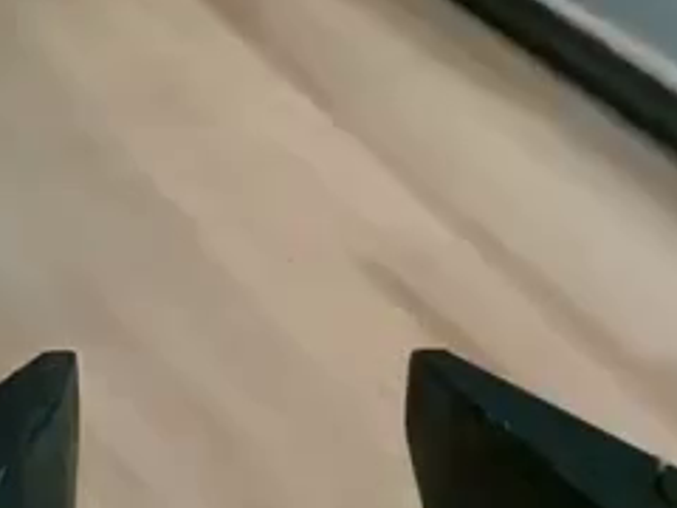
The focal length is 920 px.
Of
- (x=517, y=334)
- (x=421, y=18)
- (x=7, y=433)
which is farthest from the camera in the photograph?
(x=421, y=18)

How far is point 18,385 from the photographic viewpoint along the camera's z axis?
3.58 inches

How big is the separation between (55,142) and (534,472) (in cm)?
44.4

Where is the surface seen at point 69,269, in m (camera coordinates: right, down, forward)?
(-0.133, 0.008, 0.438)

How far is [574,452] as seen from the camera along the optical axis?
83 millimetres

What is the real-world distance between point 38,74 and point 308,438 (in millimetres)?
274

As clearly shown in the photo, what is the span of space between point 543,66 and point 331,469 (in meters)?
0.233

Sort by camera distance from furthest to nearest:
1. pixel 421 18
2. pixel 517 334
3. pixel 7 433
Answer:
pixel 421 18, pixel 517 334, pixel 7 433

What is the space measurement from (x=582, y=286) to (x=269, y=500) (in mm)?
162

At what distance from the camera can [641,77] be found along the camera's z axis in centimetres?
45.5

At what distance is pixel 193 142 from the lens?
475mm

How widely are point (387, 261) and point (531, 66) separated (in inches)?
5.28

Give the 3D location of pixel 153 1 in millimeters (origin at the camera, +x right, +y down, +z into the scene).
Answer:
(-111, -152, 535)

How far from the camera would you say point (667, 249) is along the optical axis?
421mm

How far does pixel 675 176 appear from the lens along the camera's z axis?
441 millimetres

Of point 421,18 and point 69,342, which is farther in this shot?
point 421,18

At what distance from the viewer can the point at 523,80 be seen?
478 mm

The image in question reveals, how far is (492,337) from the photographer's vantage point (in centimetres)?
40.5

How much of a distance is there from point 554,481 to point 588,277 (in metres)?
0.350

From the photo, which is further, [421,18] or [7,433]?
[421,18]

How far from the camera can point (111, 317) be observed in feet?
1.383

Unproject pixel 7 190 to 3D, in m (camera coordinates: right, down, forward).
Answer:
(-0.177, -0.034, 0.467)
